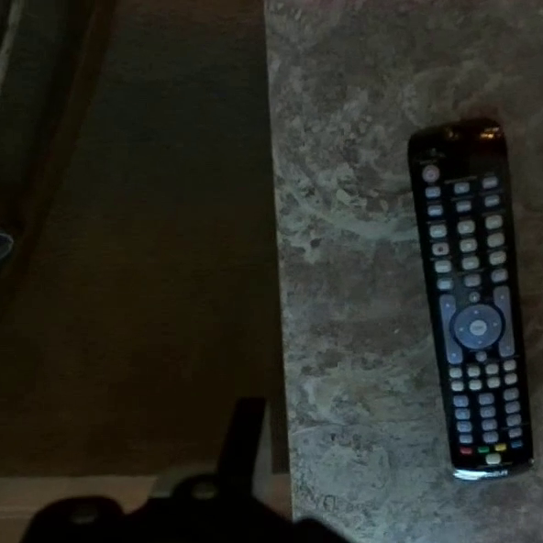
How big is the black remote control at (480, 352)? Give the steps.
True size ≈ 19.7 cm
Edge pixels: (453, 123), (495, 476)
Size in the image = √((495 − 453)² + (476 − 123)²) = 355 px
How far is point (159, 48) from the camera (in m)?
0.86
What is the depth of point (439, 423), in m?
0.42
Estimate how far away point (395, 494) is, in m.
0.44
